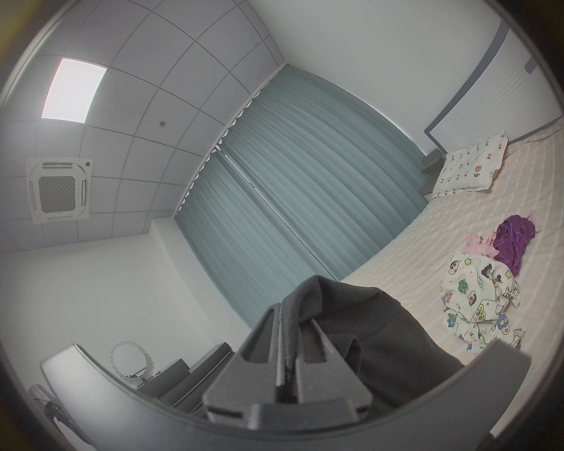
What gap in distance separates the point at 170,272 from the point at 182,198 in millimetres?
1297

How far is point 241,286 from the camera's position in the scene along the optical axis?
2139 millimetres

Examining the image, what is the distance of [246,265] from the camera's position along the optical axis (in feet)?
6.79

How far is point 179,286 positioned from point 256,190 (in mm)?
1886

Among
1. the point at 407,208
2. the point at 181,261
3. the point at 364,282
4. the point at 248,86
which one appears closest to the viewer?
the point at 364,282

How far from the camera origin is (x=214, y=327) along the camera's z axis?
1.82 m

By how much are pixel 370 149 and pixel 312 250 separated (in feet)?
4.22

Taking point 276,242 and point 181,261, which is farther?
point 181,261

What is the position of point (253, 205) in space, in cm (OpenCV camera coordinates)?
(-36.7, -27.3, 194.2)

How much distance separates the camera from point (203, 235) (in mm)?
2345

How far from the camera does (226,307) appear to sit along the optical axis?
2173mm

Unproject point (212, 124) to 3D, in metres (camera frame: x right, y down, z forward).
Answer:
(-0.975, -1.431, 1.795)

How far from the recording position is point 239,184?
1995 mm

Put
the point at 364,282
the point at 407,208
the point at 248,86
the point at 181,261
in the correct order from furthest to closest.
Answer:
the point at 181,261 → the point at 248,86 → the point at 407,208 → the point at 364,282

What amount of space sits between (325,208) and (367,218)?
470 millimetres

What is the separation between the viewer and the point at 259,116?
5.926ft

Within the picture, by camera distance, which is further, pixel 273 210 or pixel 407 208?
pixel 273 210

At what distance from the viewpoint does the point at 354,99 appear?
135.8 cm

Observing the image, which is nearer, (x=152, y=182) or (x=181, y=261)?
(x=152, y=182)

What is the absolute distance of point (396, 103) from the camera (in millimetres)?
954

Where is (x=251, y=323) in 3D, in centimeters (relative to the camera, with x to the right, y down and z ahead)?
(-48.3, 154.0, 214.3)

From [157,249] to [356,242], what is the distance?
3.05 m

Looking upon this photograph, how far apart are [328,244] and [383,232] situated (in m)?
0.60
